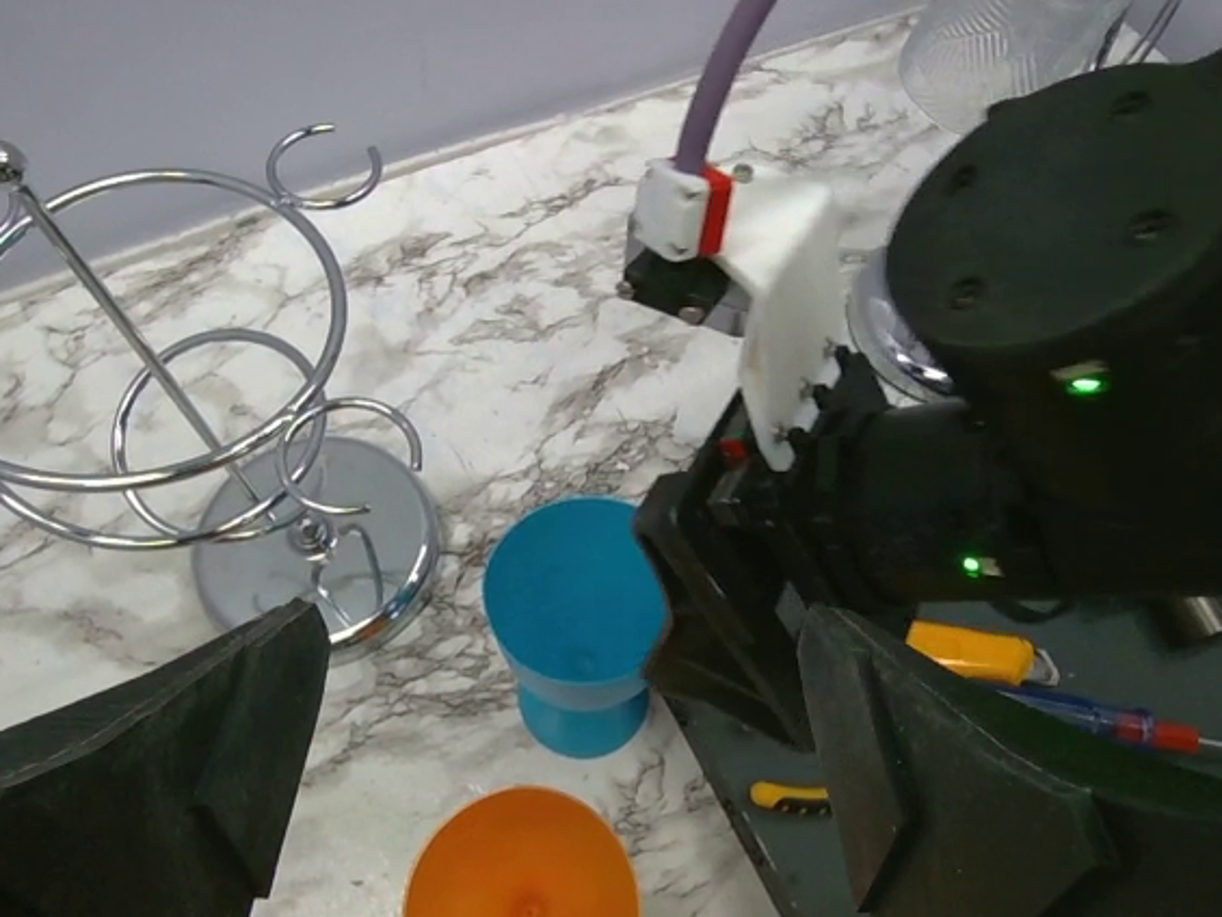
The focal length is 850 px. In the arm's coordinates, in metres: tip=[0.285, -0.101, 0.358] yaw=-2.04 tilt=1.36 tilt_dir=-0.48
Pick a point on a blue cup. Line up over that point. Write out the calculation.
Blue cup: at (572, 587)
Spot straight below the gripper: (558, 800)
Offset right in the image ≈ 0.004 m
Offset up in the image ≈ 0.096 m
Image right, in the arm's axes = (cos(yaw), sin(yaw)) = (cos(-2.04), sin(-2.04)) = (-0.452, -0.892)
Image up, in the arm's axes = (-sin(yaw), cos(yaw)) = (0.892, -0.452)
Move = offset right × image right + offset up × image up = 0.004 × (-0.452, -0.892) + 0.096 × (0.892, -0.452) = (0.084, -0.047) m
New position = tip + move = (0.285, -0.101) + (0.084, -0.047) = (0.369, -0.148) m
Length of the move = √(0.084² + (-0.047)²) = 0.096 m
Lined up already (within 0.02 m)? 0.096 ≥ 0.02, so no
